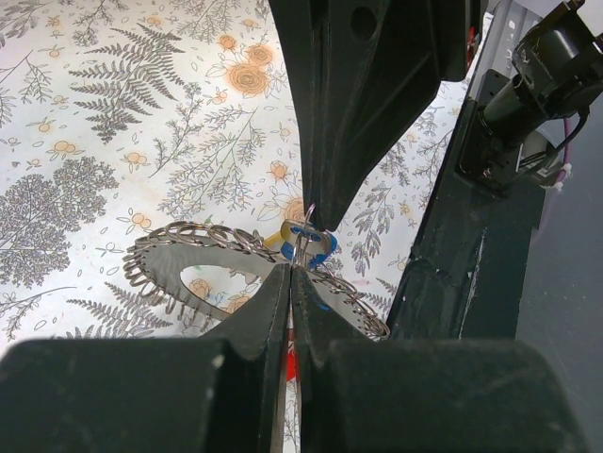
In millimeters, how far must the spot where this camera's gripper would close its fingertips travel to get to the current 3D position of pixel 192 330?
168

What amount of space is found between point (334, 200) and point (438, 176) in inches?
11.89

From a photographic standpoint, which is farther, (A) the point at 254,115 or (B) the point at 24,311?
(A) the point at 254,115

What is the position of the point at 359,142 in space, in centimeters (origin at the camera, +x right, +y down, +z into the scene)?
(2.6, -3.4, 14.4)

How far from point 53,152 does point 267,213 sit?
0.192 metres

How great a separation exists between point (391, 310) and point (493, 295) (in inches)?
4.52

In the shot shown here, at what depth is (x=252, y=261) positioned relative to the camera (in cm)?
16.9

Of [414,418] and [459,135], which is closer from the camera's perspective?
[414,418]

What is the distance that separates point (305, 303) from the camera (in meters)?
0.102

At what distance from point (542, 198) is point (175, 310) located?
430mm

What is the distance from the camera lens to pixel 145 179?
326mm

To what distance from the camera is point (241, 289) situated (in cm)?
30.8

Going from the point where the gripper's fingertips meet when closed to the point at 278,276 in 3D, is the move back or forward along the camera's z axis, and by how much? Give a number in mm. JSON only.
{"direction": "back", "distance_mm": 21}

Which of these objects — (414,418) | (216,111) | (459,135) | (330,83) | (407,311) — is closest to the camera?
(414,418)

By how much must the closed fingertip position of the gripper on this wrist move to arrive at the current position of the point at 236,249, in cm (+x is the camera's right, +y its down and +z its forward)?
(-2.4, -0.9, 1.4)

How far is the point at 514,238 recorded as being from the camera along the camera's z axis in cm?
40.3

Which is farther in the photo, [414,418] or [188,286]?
[188,286]

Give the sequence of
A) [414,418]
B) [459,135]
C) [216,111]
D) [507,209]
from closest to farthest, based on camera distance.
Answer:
[414,418] < [216,111] < [507,209] < [459,135]

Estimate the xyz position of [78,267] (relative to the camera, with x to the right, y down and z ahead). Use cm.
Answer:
(-16.7, 2.9, 28.4)

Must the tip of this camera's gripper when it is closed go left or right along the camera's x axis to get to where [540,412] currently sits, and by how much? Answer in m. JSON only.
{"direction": "right", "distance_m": 0.021}

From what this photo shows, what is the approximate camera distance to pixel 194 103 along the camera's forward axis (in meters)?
0.371

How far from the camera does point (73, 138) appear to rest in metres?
0.324

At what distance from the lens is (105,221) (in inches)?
11.91

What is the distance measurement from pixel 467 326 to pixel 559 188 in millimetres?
241

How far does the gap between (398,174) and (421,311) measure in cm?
14.8

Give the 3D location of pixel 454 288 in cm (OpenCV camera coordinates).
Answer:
(15.7, 5.7, 35.9)

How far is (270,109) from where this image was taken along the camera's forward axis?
0.392m
